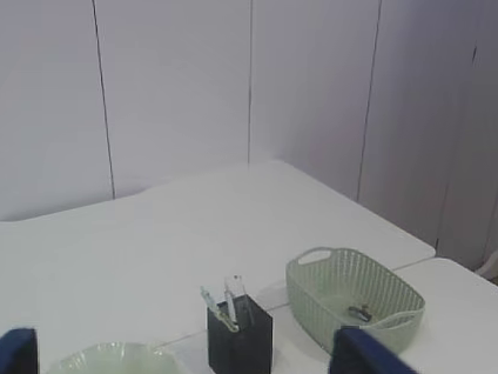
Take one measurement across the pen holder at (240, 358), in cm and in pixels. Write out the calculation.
True span ~ 9.6 cm
Edge pixels: (208, 343), (271, 343)
Span in the image = 271 - 208 = 63 px
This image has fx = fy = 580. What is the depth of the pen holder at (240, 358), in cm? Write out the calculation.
Depth = focal length * true span / span in the image = 580 * 9.6 / 63 = 88.4 cm
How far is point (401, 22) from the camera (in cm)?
163.7
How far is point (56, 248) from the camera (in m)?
1.271
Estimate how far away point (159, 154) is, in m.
1.494
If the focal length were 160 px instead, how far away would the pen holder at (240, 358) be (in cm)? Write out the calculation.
Depth = focal length * true span / span in the image = 160 * 9.6 / 63 = 24.4 cm
